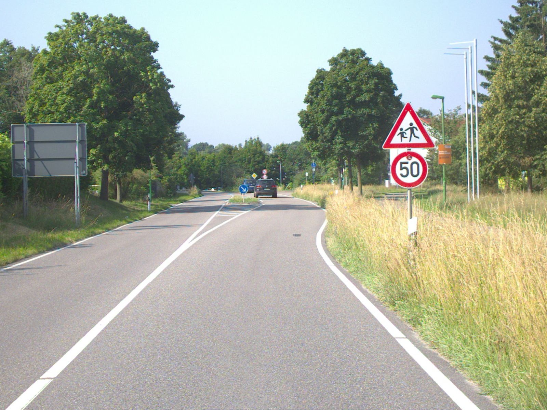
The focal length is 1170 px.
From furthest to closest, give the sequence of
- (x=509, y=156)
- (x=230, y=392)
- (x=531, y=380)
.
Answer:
(x=509, y=156) → (x=230, y=392) → (x=531, y=380)

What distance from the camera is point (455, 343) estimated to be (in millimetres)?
10365

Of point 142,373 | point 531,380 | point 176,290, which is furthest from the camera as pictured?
point 176,290

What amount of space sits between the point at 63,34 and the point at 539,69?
2540 centimetres

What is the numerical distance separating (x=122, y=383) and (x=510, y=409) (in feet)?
9.41

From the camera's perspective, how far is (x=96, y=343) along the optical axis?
10939mm

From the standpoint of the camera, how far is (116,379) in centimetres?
901

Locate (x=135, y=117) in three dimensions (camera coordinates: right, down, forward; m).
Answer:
(-7.22, -4.57, 61.31)

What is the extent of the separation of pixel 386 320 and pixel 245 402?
4.93 meters

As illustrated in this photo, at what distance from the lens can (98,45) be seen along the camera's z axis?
60.1 metres

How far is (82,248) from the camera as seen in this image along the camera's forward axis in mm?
27413

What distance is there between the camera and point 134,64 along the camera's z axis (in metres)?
62.5

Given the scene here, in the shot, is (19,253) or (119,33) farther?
(119,33)

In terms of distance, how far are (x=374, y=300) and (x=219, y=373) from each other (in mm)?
6026

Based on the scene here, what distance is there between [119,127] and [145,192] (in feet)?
58.0

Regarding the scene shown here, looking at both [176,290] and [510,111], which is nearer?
[176,290]

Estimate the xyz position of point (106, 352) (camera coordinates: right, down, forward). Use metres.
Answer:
(-1.48, 1.30, 10.37)

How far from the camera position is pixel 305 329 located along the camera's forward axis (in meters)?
12.1

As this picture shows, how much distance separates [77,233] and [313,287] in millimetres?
16667

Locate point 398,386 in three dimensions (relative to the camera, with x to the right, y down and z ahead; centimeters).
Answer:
(93, 134, 874)

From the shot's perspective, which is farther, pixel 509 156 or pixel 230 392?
pixel 509 156

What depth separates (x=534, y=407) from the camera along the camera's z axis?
747cm

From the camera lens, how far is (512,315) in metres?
8.81
